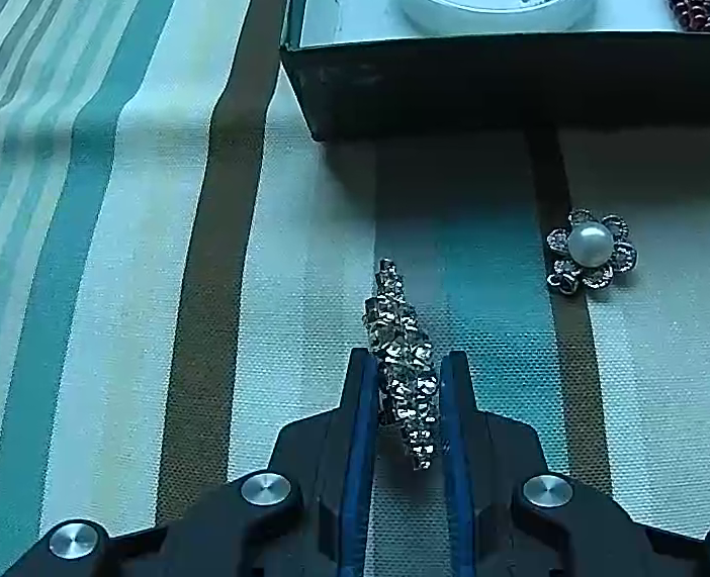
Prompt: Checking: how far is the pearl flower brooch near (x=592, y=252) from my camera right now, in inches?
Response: Roughly 5.2 in.

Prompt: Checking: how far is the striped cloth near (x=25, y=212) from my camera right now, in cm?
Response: 17.6 cm from the camera.

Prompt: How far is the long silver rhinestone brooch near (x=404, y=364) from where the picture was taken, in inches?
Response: Around 4.8 in.

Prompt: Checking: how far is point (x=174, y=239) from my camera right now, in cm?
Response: Around 16.1 cm.

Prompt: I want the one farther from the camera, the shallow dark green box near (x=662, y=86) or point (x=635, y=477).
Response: The shallow dark green box near (x=662, y=86) sits farther back.

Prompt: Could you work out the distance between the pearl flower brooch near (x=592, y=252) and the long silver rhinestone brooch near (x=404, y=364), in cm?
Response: roughly 5.1 cm

